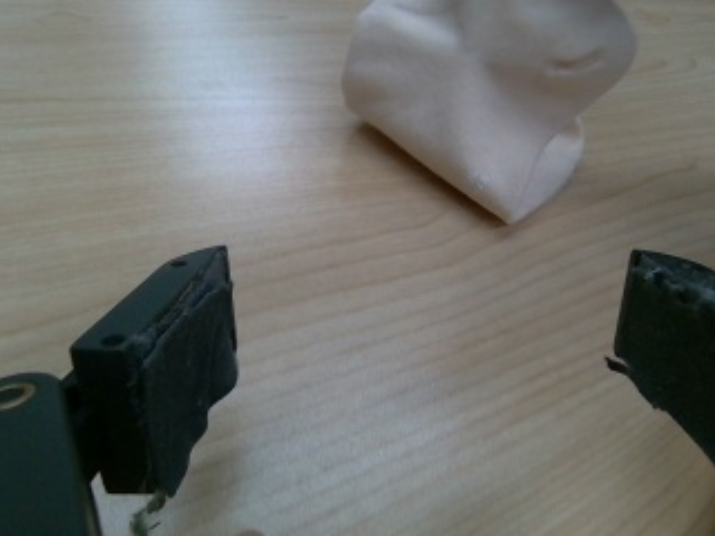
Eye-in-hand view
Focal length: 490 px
Operator: Judging by depth only, is the spot at pixel [166, 427] nearer to the viewer than the spot at pixel [271, 309]?
Robot: yes
Operator: How much distance separates the camera from the held sock @ [485, 101]?
Robot: 7.0 inches
Operator: From this vantage point, how far off is the spot at pixel [106, 472]?
Robot: 2.7 inches
Operator: Say which is nearer to the lens: the spot at pixel [168, 380] or the spot at pixel [224, 450].
Robot: the spot at pixel [168, 380]
Operator: How far back from the lens is the spot at pixel [421, 282]?
Robot: 6.1 inches
Operator: Has the spot at pixel [59, 197] got more than 2.6 inches of space between it and the camera?
Robot: yes
Operator: Roughly how far is the held sock @ [485, 101] from the spot at pixel [224, 450] in the actual scene?
Robot: 5.7 inches
Operator: Distance of the spot at pixel [271, 309] relative to the spot at pixel [168, 380]?
Robot: 2.7 inches
